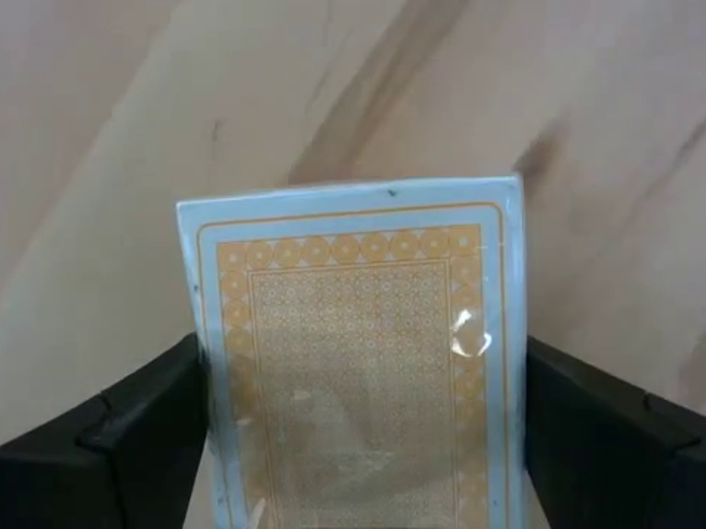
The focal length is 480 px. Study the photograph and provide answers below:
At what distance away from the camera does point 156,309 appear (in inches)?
4.38

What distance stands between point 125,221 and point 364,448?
74mm

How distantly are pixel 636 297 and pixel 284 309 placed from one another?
8.5 cm

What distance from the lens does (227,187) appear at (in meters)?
0.109

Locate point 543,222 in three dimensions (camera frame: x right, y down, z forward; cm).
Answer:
(4.4, -1.0, 11.5)

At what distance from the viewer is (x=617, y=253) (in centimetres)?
11.6

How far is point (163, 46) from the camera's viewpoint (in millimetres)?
105

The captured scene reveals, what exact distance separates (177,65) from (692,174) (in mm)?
121

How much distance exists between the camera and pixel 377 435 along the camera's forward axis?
0.090 meters

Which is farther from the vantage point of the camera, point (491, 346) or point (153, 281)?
point (153, 281)

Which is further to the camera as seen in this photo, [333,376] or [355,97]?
[355,97]

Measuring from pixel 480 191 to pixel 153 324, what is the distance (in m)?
0.080

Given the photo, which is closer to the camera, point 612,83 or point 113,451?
point 113,451

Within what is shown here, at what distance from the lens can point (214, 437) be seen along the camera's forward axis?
91 millimetres

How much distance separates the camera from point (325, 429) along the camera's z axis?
0.295 feet

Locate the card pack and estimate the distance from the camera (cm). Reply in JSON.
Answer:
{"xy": [355, 353], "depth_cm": 8.8}

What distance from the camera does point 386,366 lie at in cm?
8.8

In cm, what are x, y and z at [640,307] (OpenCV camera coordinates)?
(6.8, 1.0, 11.8)
